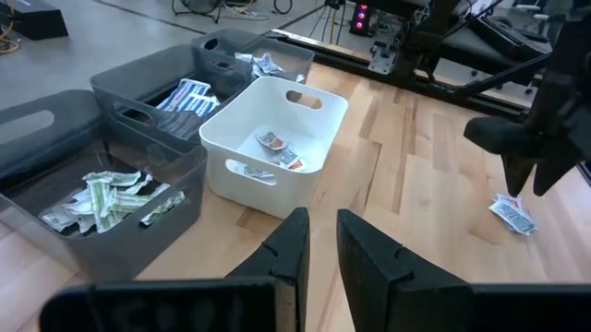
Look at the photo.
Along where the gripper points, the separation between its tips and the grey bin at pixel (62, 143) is 217 mm.
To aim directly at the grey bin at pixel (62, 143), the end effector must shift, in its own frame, down.
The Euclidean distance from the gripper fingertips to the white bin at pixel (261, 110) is 313 mm.
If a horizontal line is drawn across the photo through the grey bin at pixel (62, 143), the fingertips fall below it.
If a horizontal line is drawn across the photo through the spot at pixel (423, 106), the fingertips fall below it.
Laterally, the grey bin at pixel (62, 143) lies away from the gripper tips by 270 mm left.
